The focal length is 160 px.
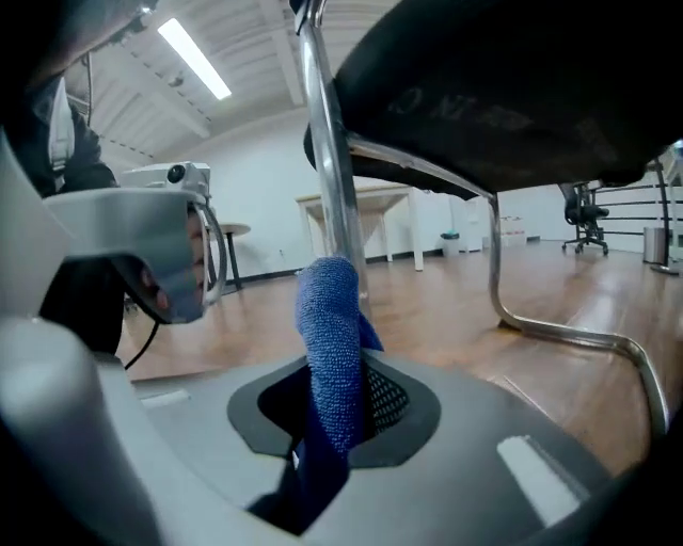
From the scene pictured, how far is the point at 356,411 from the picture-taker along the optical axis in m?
0.070

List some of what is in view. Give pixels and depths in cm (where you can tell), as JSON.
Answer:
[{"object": "cloth", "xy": [329, 342], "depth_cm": 7.8}, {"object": "leg", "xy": [331, 160]}]

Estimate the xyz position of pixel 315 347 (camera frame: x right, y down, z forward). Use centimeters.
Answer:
(-1.3, 4.1, 8.0)

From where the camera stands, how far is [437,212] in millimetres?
2091

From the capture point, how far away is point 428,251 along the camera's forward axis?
6.962 ft

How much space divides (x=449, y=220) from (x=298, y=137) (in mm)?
2617

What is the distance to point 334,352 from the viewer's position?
0.077 m

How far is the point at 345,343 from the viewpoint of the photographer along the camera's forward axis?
0.079 metres

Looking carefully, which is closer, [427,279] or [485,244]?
[427,279]

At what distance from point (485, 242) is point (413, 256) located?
131.6 centimetres

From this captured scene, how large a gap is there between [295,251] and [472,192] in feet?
7.118

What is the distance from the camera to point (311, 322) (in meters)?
0.083

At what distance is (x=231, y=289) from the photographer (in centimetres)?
177.2

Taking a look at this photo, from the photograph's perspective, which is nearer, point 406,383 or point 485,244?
point 406,383

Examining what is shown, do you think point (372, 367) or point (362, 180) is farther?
point (362, 180)

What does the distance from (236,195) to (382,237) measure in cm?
228.8

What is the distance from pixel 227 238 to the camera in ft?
5.982

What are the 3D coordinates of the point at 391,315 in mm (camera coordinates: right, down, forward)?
(200, 179, 599)
